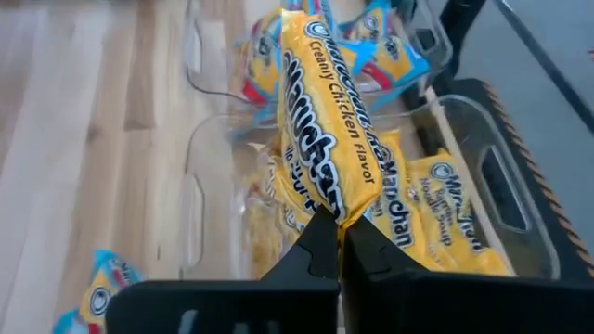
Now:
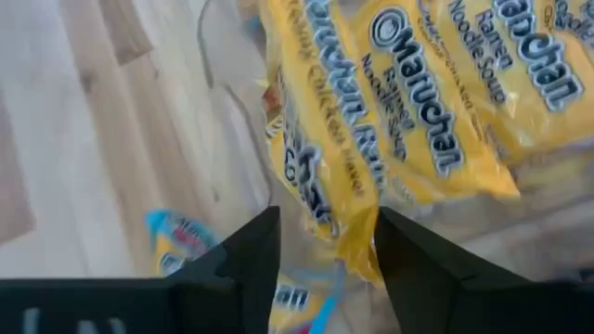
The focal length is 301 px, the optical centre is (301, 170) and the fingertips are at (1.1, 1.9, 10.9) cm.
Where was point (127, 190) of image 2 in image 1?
[84, 229]
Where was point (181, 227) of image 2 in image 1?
[119, 270]
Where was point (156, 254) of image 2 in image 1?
[91, 286]
